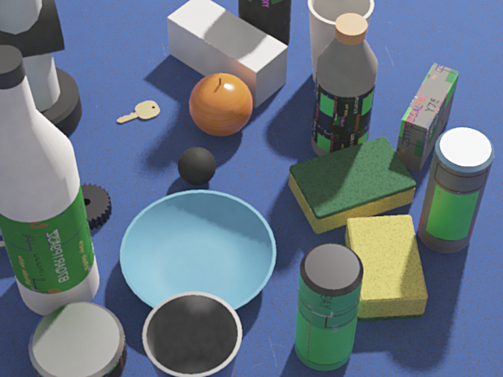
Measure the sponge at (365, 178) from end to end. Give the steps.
True span ≈ 11.4 cm
Opposite edges: (298, 201), (404, 166)
Span in pixels = √((404 - 298)² + (201 - 166)²) = 112 px
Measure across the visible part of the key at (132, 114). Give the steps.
True span ≈ 4.8 cm
Opposite edges: (117, 120), (158, 106)
Span in pixels = √((158 - 117)² + (120 - 106)²) = 43 px
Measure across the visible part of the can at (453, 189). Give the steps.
True span ≈ 5.2 cm
Opposite edges: (427, 183), (482, 197)
Span in pixels = √((482 - 427)² + (197 - 183)²) = 57 px
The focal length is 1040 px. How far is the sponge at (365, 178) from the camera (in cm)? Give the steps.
Distance = focal length · true span / span in pixels = 1040 · 11.4 / 112 = 105.9 cm
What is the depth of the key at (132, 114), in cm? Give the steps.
Distance = focal length · true span / span in pixels = 1040 · 4.8 / 43 = 116.1 cm
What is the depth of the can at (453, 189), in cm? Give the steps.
Distance = focal length · true span / span in pixels = 1040 · 5.2 / 57 = 94.9 cm
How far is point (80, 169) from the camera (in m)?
1.093
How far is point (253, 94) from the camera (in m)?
1.132
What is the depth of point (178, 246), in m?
1.027
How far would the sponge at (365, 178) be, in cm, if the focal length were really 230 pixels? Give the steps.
Distance = focal length · true span / span in pixels = 230 · 11.4 / 112 = 23.4 cm
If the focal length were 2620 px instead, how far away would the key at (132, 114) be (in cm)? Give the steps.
Distance = focal length · true span / span in pixels = 2620 · 4.8 / 43 = 292.5 cm
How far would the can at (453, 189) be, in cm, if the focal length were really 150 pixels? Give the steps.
Distance = focal length · true span / span in pixels = 150 · 5.2 / 57 = 13.7 cm
